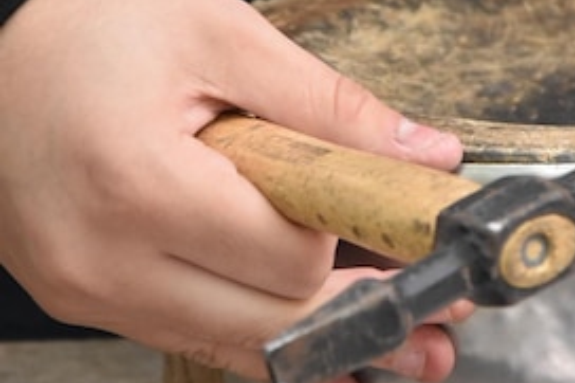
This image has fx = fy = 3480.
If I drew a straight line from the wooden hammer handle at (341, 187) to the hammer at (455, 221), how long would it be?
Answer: 9.4 centimetres
